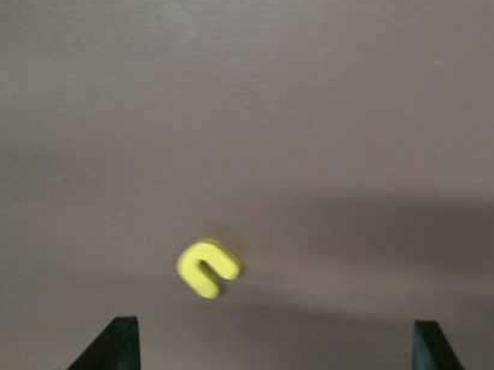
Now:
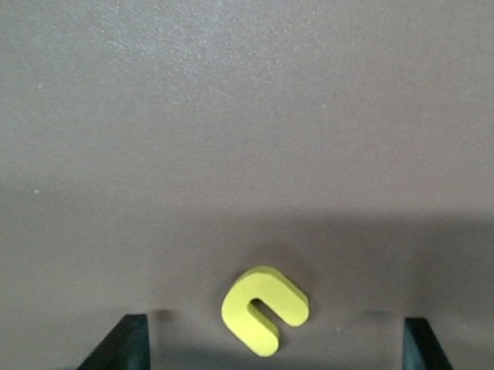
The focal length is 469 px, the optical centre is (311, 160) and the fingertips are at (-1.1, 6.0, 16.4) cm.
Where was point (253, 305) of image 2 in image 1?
[200, 264]
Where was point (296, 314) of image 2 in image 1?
[230, 272]
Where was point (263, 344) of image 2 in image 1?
[207, 290]
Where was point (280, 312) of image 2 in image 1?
[221, 271]
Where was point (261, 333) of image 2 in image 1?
[206, 282]
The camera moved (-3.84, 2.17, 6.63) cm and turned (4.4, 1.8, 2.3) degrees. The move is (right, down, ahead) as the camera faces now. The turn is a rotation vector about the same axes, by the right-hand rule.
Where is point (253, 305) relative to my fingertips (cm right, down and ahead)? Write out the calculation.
In image 1: (200, 264)
Lens distortion: small
Without the rotation = (200, 264) rotated by (-4.4, -1.8, -2.3) degrees = (187, 308)
Parallax in x = 187 − 253 = -66 px
Pixels from centre = 187 − 311 = -124 px
Depth = (focal length × move right − pixels from centre × move ahead) / parallax = (469 × (-3.84) − (-124) × 6.63) / (-66) = (-1800.96 − (-822.12)) / (-66) = -978.84 / (-66) = 14.8 cm
Right of the camera = (x − centre x) × depth / focal length = (253 − 311) × 14.8 / 469 = -1.8 cm
Down from the camera = (y − centre y) × depth / focal length = (305 − 160) × 14.8 / 469 = 4.6 cm
From the fingertips = (right, down, depth) − fingertips = (-1.8, 4.6, 14.8) − (-1.1, 6.0, 16.4) = (-0.7, -1.4, -1.6) cm
Between the fingers? maybe
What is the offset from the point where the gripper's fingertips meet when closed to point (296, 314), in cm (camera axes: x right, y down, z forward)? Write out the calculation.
In image 1: (230, 272)
Lens distortion: small
Without the rotation = (230, 272) rotated by (-4.4, -1.8, -2.3) degrees = (218, 315)
Parallax in x = 218 − 296 = -78 px
Pixels from centre = 218 − 311 = -93 px
Depth = (focal length × move right − pixels from centre × move ahead) / parallax = (469 × (-3.84) − (-93) × 6.63) / (-78) = (-1800.96 − (-616.59)) / (-78) = -1184.37 / (-78) = 15.2 cm
Right of the camera = (x − centre x) × depth / focal length = (296 − 311) × 15.2 / 469 = -0.5 cm
Down from the camera = (y − centre y) × depth / focal length = (314 − 160) × 15.2 / 469 = 5.0 cm
From the fingertips = (right, down, depth) − fingertips = (-0.5, 5.0, 15.2) − (-1.1, 6.0, 16.4) = (0.6, -1.0, -1.2) cm
Between the fingers? maybe
